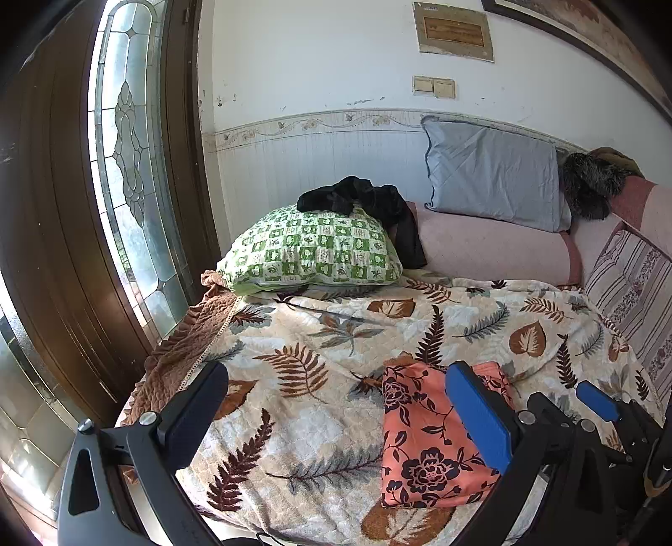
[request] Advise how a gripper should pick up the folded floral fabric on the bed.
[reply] Pinch all its layers, lift gently
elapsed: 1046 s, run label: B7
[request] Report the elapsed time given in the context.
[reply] 1046 s
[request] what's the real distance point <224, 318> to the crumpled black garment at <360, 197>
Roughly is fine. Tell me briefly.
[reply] Looks like 57 centimetres.
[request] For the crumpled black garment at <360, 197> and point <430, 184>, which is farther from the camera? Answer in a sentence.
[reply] Point <430, 184> is more distant.
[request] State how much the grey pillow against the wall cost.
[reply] The photo doesn't show what the grey pillow cost.
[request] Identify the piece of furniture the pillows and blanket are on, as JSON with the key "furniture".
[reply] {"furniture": "bed"}
